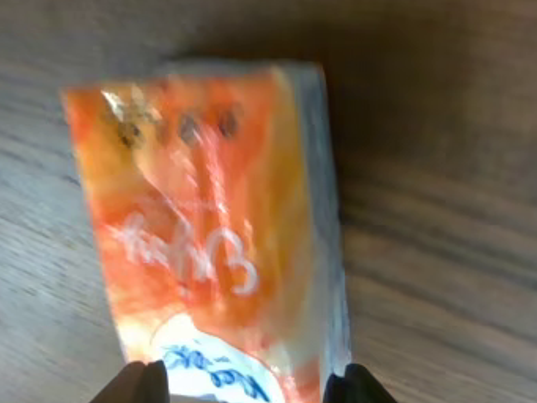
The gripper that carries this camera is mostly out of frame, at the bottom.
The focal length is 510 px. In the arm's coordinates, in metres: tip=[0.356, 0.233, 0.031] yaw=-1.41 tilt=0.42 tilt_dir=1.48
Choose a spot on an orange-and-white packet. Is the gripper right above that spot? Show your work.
Orange-and-white packet: pixel (200, 142)
Going straight down, the gripper lands at: (253, 370)
Offset right in the image ≈ -0.010 m
Offset up in the image ≈ 0.045 m
Image right, in the arm's axes = (cos(yaw), sin(yaw)) = (cos(-1.41), sin(-1.41)) = (0.160, -0.987)
Image up, in the arm's axes = (-sin(yaw), cos(yaw)) = (0.987, 0.160)
Move = offset right × image right + offset up × image up = -0.010 × (0.160, -0.987) + 0.045 × (0.987, 0.160) = (0.043, 0.017) m
New position = tip + move = (0.356, 0.233) + (0.043, 0.017) = (0.399, 0.250) m
Distance to move = √(0.043² + 0.017²) = 0.046 m
Lined up (within 0.02 m)? 0.046 ≥ 0.02, so no
